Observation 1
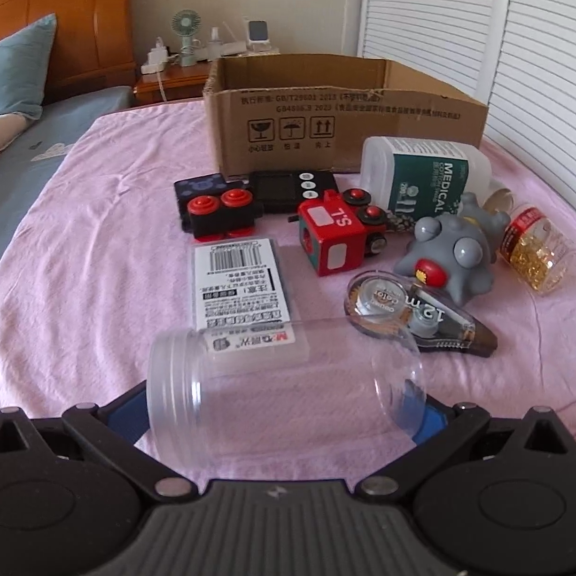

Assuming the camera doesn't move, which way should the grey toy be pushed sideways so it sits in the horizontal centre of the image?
left
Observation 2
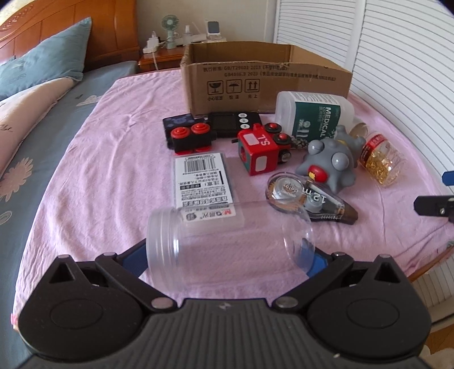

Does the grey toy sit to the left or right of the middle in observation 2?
right
